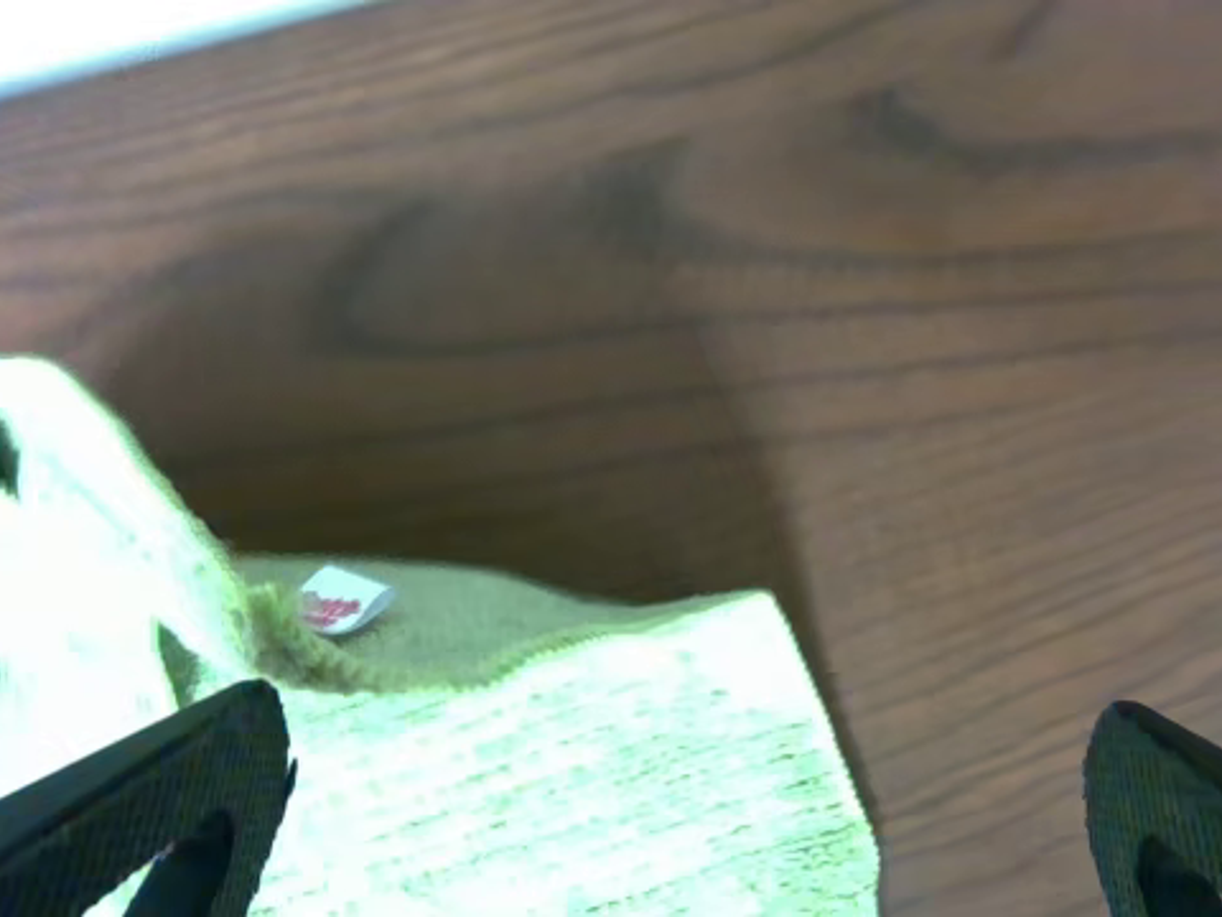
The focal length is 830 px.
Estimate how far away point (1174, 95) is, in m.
0.223
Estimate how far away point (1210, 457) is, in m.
0.217
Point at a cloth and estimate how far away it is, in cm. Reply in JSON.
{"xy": [568, 752], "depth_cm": 22.6}
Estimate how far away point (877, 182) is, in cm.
22.8
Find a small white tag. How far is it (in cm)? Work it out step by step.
Pixel: (342, 597)
Edges: (300, 590), (372, 616)
Size in the image = sqrt((372 - 300)**2 + (616 - 590)**2) = 77 px
Physical size ~ 2.2 cm
Depth = focal length * physical size / size in the image = 830 * 2.2 / 77 = 23.7 cm
